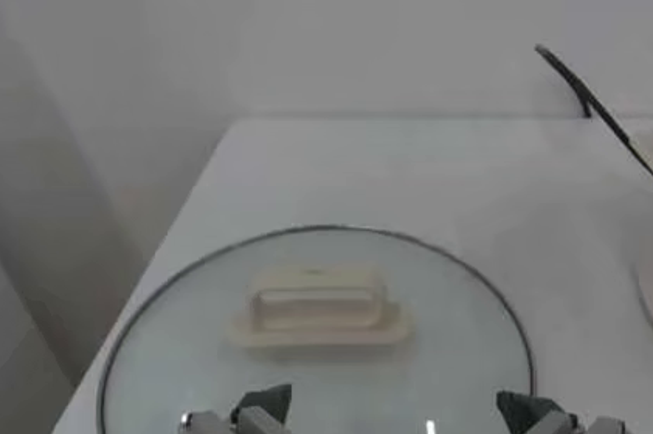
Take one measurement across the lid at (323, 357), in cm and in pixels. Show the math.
Real size ~ 28.5 cm
Opposite edges: (99, 433), (502, 298)
Size in the image = sqrt((502 - 99)**2 + (433 - 298)**2) = 425 px
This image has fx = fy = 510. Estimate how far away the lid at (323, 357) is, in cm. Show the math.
Distance from the camera = focal length * real size / size in the image = 510 * 28.5 / 425 = 34.2 cm
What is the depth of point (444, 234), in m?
0.46
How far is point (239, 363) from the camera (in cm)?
33.6
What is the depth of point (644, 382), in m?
0.33
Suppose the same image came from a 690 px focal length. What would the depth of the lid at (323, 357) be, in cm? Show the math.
Distance from the camera = focal length * real size / size in the image = 690 * 28.5 / 425 = 46.3 cm
